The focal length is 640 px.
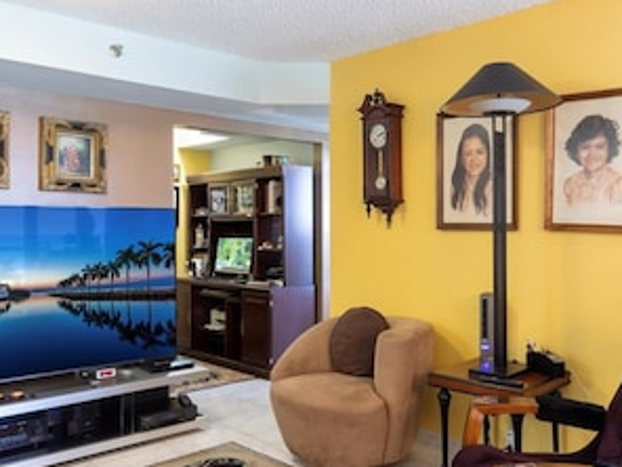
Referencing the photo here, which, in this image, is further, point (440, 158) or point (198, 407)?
point (198, 407)

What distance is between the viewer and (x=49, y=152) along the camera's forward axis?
4.38 metres

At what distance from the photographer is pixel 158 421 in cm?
403

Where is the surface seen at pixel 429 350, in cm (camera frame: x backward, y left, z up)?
(-352, -67, -66)

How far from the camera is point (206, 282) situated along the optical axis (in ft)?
21.0

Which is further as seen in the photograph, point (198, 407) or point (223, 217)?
point (223, 217)

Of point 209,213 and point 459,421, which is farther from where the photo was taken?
point 209,213

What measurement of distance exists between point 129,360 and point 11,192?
4.21ft

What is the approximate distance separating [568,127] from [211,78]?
229 centimetres

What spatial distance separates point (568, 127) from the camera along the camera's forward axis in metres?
3.12

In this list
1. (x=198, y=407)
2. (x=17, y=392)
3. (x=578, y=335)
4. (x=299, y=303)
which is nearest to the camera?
(x=578, y=335)

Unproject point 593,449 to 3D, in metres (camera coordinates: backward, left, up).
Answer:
(-2.38, -1.11, -0.84)

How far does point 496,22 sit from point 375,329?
1801mm

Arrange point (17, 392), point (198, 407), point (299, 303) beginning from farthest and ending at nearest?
1. point (299, 303)
2. point (198, 407)
3. point (17, 392)

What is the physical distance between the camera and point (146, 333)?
14.0ft

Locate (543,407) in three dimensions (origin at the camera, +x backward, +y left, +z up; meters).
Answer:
(-2.55, -0.96, -0.72)

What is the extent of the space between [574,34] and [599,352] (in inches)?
60.6

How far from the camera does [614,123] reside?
2962mm

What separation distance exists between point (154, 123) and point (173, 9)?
4.80 ft

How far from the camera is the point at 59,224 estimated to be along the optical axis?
157 inches

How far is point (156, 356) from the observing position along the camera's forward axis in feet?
14.0

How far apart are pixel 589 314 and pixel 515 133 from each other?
101 cm

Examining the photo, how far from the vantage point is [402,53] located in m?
3.96
